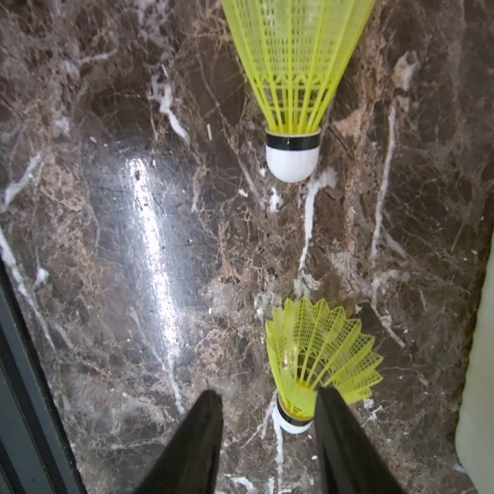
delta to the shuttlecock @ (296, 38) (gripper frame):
Right: 0.8 centimetres, up: 10.5 centimetres, forward: 5.4 centimetres
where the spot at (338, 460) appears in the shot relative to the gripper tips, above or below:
Below
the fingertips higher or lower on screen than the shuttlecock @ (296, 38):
Lower
